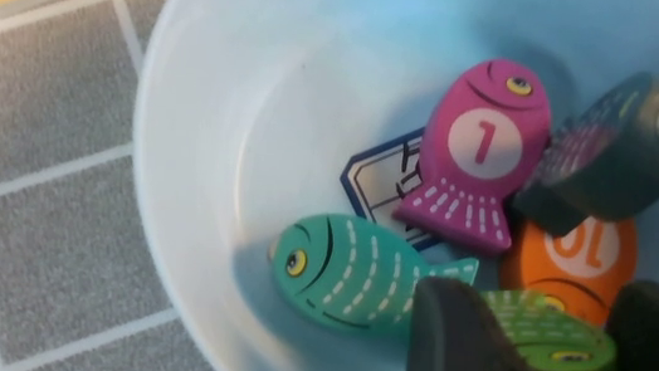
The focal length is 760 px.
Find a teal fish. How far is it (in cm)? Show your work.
Location: (357, 271)
Edges: (349, 332), (386, 229)
Size in pixels = sqrt((386 - 349)^2 + (332 - 229)^2) = 109 px
True size ≈ 2.1 cm
Depth = focal length * true size / size in pixels = 760 * 2.1 / 109 = 14.6 cm
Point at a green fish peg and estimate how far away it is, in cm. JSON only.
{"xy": [552, 340], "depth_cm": 11.3}
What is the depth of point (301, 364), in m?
0.149
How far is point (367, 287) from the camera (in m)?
0.146
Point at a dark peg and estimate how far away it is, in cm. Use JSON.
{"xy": [603, 164], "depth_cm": 12.3}
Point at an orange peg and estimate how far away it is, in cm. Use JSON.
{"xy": [571, 259], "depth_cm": 15.0}
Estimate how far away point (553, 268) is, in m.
0.150
